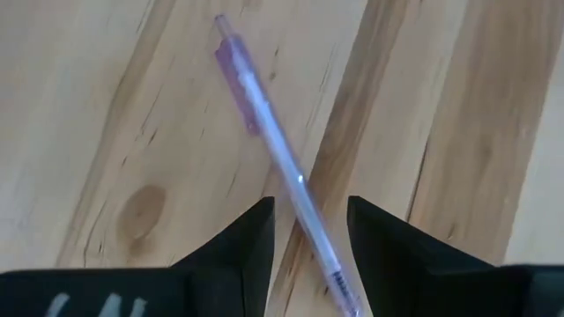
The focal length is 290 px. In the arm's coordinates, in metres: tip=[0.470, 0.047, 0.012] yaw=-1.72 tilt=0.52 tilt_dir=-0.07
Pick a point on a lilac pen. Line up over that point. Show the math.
Lilac pen: pixel (263, 132)
Spot straight below the gripper: (313, 207)
Offset right in the image: about -0.022 m
Offset up in the image: about 0.033 m
Image right, in the arm's axes = (cos(yaw), sin(yaw)) = (cos(-1.72), sin(-1.72)) = (-0.149, -0.989)
Image up, in the arm's axes = (-sin(yaw), cos(yaw)) = (0.989, -0.149)
Move = offset right * image right + offset up * image up = -0.022 * (-0.149, -0.989) + 0.033 * (0.989, -0.149) = (0.036, 0.017) m
New position = tip + move = (0.470, 0.047) + (0.036, 0.017) = (0.506, 0.064) m
Distance to move = sqrt(0.036^2 + 0.017^2) = 0.040 m
Lined up to begin with (within 0.02 m)? 0.040 >= 0.02, so no
